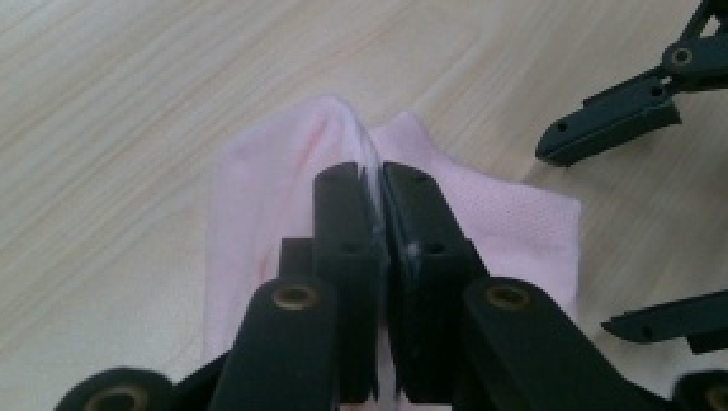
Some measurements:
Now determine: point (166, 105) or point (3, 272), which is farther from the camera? point (166, 105)
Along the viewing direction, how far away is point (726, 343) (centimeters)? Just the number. 15.4
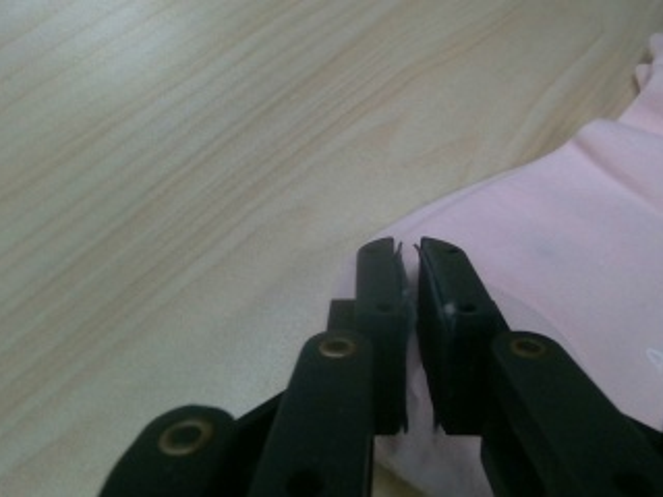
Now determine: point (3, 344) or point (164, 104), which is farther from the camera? point (164, 104)
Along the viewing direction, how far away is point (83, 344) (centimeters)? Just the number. 11.3
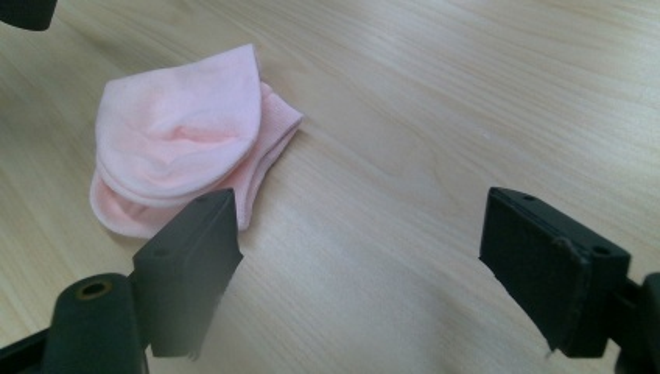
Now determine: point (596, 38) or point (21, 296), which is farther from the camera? point (596, 38)
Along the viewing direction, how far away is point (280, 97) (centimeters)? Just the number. 18.8
